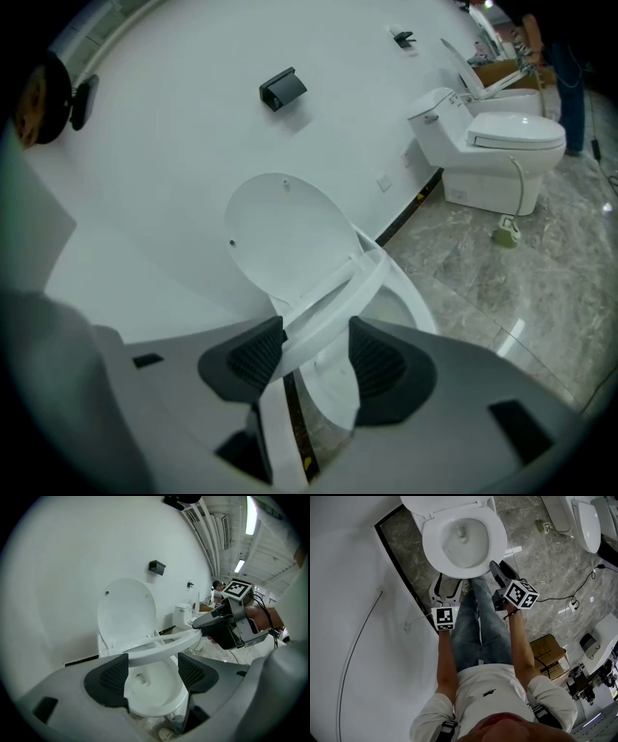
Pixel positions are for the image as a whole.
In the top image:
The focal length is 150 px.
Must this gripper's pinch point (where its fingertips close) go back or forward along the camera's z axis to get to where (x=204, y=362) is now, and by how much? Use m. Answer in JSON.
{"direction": "back", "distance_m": 0.069}

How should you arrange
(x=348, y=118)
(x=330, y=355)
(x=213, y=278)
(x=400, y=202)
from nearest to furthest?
1. (x=330, y=355)
2. (x=348, y=118)
3. (x=213, y=278)
4. (x=400, y=202)

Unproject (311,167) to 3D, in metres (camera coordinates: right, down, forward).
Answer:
(-0.011, -0.376, 0.656)

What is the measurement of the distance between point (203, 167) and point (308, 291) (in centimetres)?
70.3

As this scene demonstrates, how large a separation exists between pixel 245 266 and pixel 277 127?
61.7cm

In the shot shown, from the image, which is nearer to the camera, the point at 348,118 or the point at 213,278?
the point at 348,118

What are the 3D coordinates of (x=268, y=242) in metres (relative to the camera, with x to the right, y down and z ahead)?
(-0.142, -0.010, 0.431)

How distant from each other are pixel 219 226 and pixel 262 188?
426 mm

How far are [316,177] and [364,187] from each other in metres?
0.28

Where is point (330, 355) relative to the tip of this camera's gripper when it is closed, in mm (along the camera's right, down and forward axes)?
(58, 297, 287)

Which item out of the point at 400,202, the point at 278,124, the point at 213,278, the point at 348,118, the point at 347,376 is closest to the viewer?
the point at 347,376

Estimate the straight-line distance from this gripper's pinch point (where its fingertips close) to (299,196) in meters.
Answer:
0.34

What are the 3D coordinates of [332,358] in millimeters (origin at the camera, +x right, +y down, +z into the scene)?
(56, 356, 386)

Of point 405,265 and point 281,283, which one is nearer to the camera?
point 281,283

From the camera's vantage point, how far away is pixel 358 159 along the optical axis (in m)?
0.69

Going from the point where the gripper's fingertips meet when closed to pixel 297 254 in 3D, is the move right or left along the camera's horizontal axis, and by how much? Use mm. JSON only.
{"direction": "left", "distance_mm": 48}

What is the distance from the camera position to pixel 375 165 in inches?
28.61

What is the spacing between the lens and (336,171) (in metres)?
0.69

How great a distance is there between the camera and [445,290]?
517 mm

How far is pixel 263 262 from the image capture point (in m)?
0.45

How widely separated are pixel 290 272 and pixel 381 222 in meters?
0.70

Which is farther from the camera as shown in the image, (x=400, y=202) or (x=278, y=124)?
(x=400, y=202)

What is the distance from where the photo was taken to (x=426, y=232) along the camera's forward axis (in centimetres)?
76.6

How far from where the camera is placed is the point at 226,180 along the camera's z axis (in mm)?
573

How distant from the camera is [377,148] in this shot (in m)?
0.69

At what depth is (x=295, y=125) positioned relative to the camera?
55.8 centimetres

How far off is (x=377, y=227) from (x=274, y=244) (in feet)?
2.30
